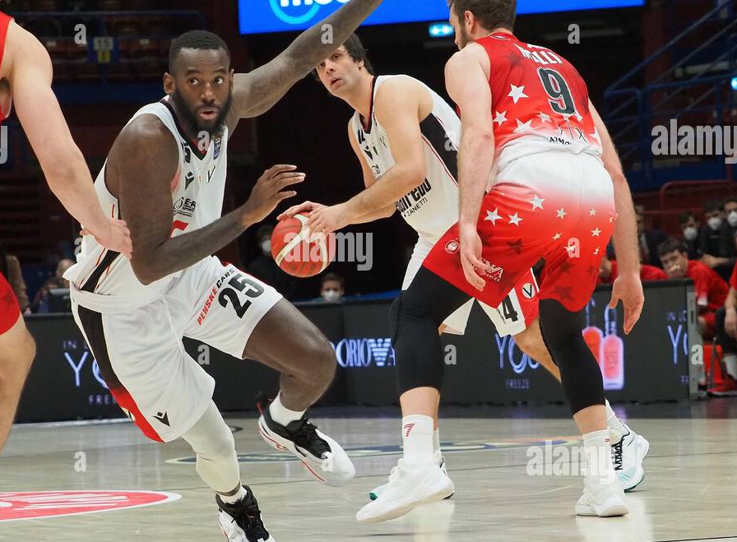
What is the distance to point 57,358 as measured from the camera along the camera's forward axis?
14470 mm

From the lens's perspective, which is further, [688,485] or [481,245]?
[688,485]

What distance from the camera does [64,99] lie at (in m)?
20.3

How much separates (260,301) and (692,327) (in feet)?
28.2

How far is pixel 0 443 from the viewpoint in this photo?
4463 millimetres

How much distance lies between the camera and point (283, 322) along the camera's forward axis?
5234 millimetres

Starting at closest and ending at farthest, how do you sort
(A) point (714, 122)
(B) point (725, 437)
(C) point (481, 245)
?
1. (C) point (481, 245)
2. (B) point (725, 437)
3. (A) point (714, 122)

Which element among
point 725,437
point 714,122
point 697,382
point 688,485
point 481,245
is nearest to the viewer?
point 481,245

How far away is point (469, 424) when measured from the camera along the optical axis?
11.9 meters

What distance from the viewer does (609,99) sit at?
72.5 ft

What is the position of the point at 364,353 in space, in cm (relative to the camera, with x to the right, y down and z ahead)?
(-4, 84, 1539)

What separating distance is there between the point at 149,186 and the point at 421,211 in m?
2.20

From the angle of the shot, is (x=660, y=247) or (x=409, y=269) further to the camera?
(x=660, y=247)

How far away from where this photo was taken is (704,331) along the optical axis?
14.2 metres

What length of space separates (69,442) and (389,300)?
14.4ft

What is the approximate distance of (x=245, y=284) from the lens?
529cm

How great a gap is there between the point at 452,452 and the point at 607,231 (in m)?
3.85

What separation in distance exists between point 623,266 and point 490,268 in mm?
813

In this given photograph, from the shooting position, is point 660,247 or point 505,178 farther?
point 660,247

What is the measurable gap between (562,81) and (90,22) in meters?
16.5

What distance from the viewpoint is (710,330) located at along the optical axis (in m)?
14.1

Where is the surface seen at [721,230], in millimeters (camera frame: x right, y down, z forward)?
(3423, -390, 14634)

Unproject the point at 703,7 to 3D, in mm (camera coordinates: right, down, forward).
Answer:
(4592, -3607, 20718)
